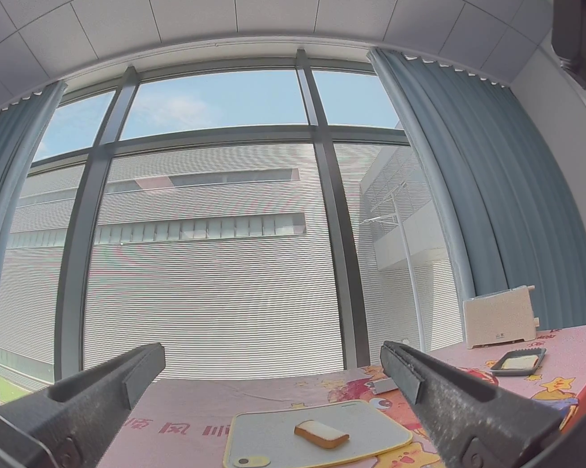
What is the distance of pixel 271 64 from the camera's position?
164.5 centimetres

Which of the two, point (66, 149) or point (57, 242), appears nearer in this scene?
point (57, 242)

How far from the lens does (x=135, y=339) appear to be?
95.9 centimetres

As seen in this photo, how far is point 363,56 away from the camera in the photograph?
5.651 feet

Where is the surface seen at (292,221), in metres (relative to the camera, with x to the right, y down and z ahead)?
(-0.004, -0.064, 1.234)

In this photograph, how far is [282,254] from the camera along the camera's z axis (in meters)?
1.174

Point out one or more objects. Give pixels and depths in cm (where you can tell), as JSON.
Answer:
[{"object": "grey cutting board", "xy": [264, 440], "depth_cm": 27.5}, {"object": "white toaster", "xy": [499, 316]}]

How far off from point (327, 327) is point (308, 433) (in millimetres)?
828

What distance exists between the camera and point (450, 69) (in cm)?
169.4

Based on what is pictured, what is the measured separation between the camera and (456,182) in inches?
44.71

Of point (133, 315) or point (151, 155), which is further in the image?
point (151, 155)

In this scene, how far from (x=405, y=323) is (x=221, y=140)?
1.454 meters

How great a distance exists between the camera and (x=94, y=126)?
1301 millimetres

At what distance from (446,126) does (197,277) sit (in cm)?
177.7

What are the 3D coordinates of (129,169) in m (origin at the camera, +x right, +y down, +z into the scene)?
(-1.052, -0.431, 1.268)

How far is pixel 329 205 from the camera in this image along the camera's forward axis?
123.5 cm

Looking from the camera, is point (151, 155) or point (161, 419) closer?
point (161, 419)

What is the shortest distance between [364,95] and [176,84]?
4.897 feet
